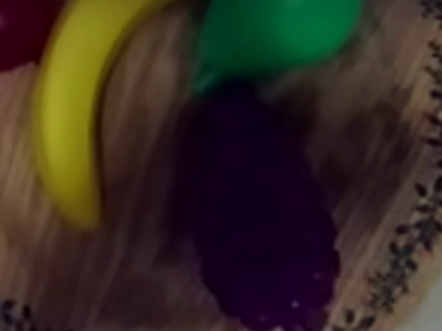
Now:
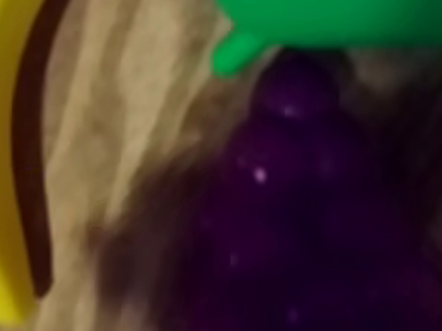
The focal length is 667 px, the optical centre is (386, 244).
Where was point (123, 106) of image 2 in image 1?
[147, 113]
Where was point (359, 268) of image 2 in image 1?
[275, 157]
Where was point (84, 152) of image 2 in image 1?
[126, 138]
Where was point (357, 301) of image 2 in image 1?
[276, 168]
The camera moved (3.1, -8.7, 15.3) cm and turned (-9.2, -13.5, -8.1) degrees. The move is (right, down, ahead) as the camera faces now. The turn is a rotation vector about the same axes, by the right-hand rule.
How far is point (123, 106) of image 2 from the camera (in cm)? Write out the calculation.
In image 1: (147, 113)
Lens distortion: too large to triangulate
Depth ≈ 14.3 cm
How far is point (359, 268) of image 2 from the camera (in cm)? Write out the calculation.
In image 1: (275, 157)
Lens distortion: small
Corrected for the turn = (275, 157) rotated by (9.2, 13.5, 8.1) degrees = (453, 42)
Parallax in y = 42 - 268 = -226 px
Pixels from centre = 42 - 244 = -202 px
Depth = (focal length × move down - pixels from centre × move ahead) / parallax = (667 × (-8.7) - (-202) × 15.3) / (-226) = (-5802.9 - (-3090.6)) / (-226) = -2712.3 / (-226) = 12.0 cm
